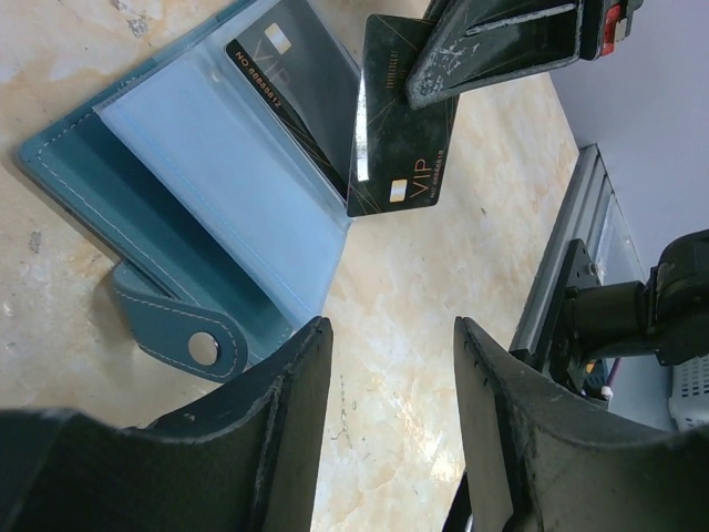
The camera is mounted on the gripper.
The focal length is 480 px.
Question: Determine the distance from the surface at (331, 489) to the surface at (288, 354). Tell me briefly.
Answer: Around 4.6 inches, point to point.

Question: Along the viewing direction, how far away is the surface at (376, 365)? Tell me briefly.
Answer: Approximately 9.2 inches.

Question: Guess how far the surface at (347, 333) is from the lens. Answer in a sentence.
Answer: The surface at (347, 333) sits about 8.8 inches away.

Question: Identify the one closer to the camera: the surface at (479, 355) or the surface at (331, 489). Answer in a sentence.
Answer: The surface at (479, 355) is nearer the lens.

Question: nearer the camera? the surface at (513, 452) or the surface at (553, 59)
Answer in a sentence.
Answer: Pretty sure it's the surface at (513, 452).

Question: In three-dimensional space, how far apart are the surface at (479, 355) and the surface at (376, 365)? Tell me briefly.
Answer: Around 5.2 inches, point to point.

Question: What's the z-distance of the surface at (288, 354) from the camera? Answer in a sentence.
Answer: I'd say 4.3 inches.

